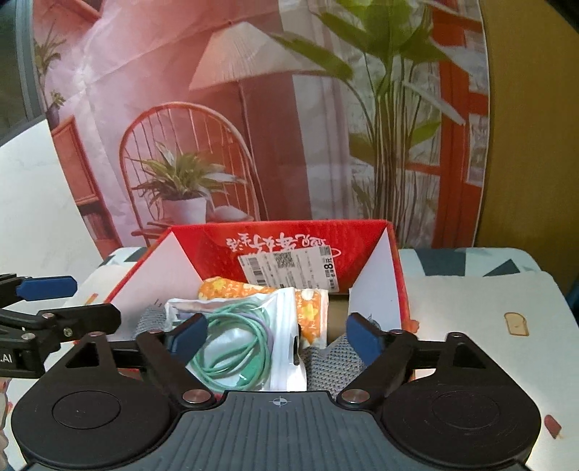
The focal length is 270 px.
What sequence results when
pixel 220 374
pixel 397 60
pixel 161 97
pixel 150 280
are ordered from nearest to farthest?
pixel 220 374 → pixel 150 280 → pixel 397 60 → pixel 161 97

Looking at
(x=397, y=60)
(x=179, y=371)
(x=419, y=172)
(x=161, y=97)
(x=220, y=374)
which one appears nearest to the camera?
(x=179, y=371)

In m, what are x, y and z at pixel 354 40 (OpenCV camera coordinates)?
(0.138, -0.383, 0.361)

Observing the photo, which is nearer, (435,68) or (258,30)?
(435,68)

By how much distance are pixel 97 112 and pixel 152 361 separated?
2.643 feet

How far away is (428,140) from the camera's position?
0.431 m

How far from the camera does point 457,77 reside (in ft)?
1.100

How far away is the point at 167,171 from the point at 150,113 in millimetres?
162

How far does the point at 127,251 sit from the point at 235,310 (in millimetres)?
550

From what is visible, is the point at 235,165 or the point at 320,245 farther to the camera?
the point at 235,165

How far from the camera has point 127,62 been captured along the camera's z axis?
46.3 centimetres

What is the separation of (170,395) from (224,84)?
56.8 cm

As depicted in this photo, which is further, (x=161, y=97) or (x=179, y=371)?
(x=161, y=97)

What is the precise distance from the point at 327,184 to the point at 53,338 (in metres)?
0.546

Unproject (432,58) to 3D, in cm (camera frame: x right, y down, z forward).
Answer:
(28.0, -35.2, 33.3)

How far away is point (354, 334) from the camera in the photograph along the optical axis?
0.114m

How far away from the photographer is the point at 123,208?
2.458ft

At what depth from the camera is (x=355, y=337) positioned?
0.113 meters

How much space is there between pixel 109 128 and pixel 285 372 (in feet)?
2.469

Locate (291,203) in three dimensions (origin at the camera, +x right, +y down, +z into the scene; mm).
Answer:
(32, -114, 612)

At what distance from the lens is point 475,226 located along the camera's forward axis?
486 millimetres

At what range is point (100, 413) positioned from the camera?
42 mm

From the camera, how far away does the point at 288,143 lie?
524 mm
